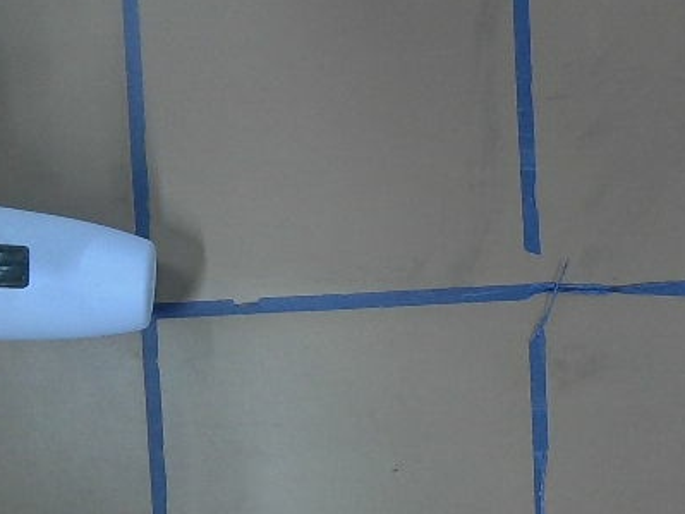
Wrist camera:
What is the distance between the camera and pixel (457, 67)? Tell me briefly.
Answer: About 497 mm from the camera.
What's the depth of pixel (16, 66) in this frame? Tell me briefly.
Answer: Approximately 527 mm.
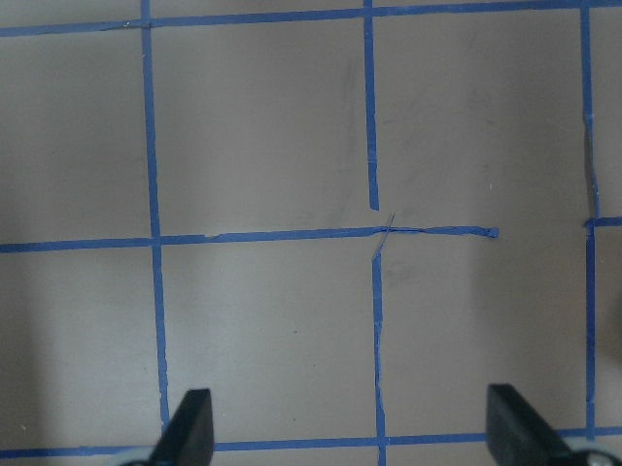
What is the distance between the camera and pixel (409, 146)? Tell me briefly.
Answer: About 495 mm from the camera.
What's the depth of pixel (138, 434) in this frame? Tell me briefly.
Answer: Approximately 511 mm.
